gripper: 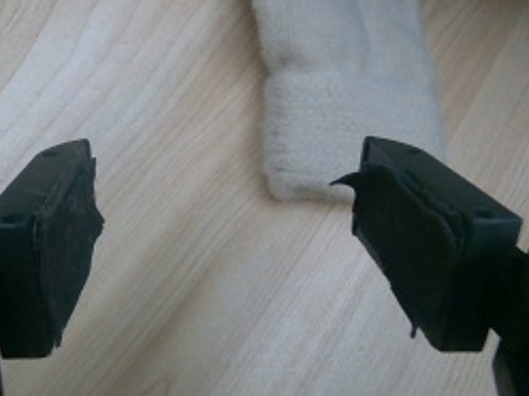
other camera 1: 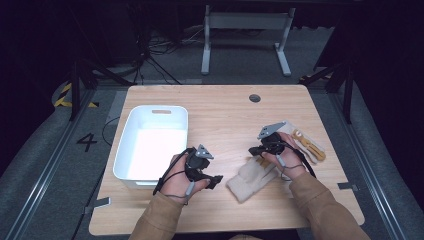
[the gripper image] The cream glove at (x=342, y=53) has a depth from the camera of 19.1 centimetres.
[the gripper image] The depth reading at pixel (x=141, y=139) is 17.5 centimetres.
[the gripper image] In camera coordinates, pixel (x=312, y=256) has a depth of 18.1 centimetres.
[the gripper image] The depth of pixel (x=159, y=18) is 19.6 centimetres.
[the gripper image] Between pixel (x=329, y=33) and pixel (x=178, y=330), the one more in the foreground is pixel (x=178, y=330).
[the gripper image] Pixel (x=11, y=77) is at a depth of 16.7 centimetres.
